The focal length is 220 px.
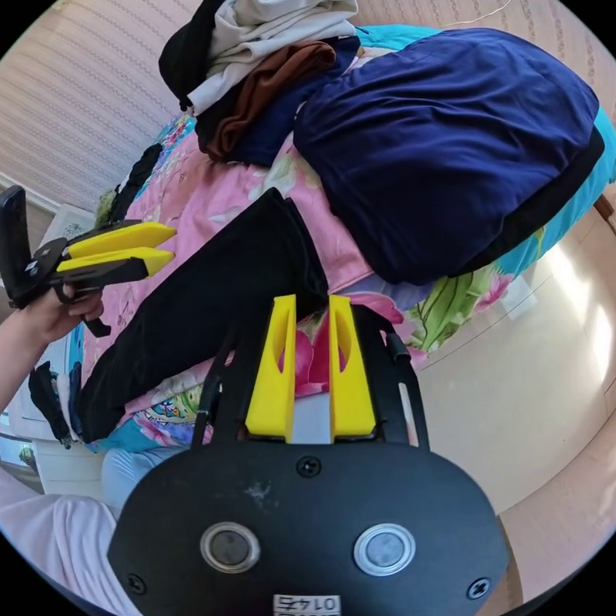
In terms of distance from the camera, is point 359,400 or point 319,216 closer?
point 359,400

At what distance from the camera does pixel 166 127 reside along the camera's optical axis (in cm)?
104.9

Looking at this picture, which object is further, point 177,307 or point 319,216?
point 177,307

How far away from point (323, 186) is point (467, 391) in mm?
715

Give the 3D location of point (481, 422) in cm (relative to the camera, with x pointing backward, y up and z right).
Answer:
(-49.3, -36.8, 54.3)

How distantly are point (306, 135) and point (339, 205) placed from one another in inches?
4.01

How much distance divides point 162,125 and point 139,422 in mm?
2025

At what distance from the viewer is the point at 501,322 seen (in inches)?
21.39

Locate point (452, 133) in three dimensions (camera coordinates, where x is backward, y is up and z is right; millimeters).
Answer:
(-106, 128, 108)

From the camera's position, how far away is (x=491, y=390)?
0.507m

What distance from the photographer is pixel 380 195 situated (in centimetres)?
15.0

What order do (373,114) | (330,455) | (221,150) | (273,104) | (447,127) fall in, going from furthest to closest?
(221,150) → (273,104) → (373,114) → (447,127) → (330,455)

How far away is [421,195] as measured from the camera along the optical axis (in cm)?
12.7

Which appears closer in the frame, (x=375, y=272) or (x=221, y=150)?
(x=375, y=272)

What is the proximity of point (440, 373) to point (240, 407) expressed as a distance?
72.4 centimetres

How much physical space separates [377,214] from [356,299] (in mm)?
75

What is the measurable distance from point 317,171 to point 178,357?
0.925 ft

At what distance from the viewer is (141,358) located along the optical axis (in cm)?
27.3

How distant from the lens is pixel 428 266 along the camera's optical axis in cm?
14.2

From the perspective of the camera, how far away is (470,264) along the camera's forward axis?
0.420 feet

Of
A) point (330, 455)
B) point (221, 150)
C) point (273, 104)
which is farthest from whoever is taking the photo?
point (221, 150)

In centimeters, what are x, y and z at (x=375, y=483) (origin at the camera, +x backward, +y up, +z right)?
(-4.1, -4.3, 1.6)

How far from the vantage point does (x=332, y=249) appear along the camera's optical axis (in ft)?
0.633
